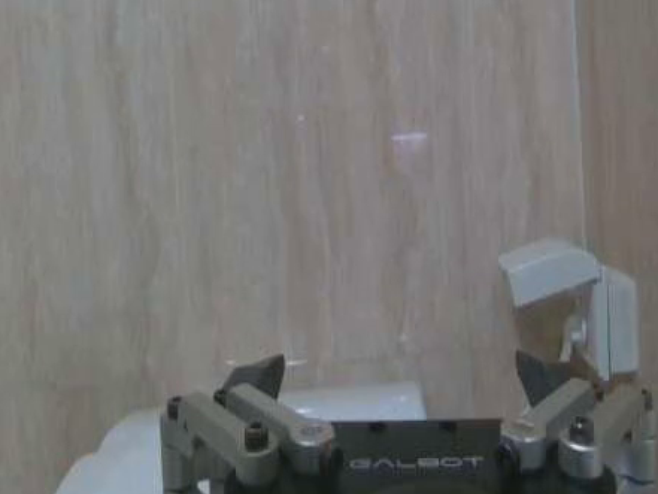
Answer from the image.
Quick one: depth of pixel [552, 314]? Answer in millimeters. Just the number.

702

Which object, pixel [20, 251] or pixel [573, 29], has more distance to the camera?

pixel [20, 251]

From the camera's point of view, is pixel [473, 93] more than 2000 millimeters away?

nope

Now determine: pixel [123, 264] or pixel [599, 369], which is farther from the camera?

pixel [123, 264]

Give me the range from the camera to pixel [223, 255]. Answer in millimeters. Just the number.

763

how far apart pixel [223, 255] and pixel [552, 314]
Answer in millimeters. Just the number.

503

